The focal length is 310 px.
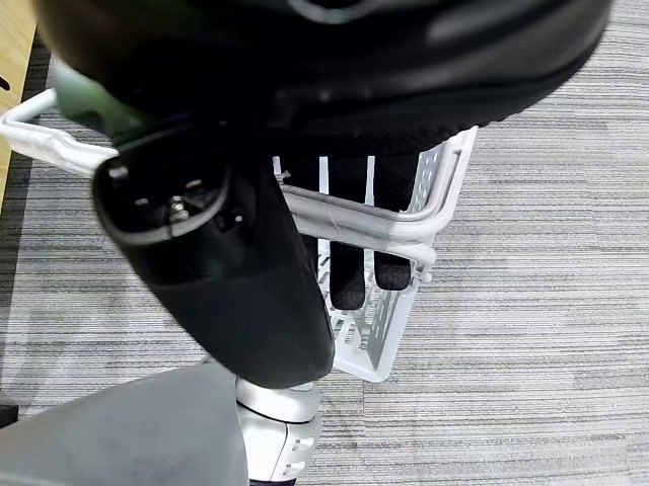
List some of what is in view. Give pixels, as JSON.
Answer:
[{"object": "basket handle", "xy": [354, 218]}]

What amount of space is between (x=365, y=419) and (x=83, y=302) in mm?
549

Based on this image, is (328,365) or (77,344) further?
(77,344)

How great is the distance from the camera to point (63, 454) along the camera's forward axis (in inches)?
4.96

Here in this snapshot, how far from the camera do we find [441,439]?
20.65 inches

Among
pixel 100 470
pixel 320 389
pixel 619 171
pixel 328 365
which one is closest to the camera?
pixel 328 365

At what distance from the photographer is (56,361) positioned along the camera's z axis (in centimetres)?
54.2

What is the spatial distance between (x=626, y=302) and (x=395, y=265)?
0.703 m

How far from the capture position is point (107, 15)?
0.041 meters

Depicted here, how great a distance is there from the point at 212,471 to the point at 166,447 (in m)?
0.029

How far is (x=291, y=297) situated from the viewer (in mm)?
70

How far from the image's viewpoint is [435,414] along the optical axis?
532mm

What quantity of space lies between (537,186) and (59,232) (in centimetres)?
93.4

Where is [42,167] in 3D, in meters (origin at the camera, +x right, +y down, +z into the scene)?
(-0.554, -0.166, 0.603)

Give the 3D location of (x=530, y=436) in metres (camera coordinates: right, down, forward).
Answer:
(0.358, 0.320, 0.525)

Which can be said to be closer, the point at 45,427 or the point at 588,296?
the point at 45,427

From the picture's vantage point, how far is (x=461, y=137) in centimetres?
11.1

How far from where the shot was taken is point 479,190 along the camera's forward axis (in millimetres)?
608
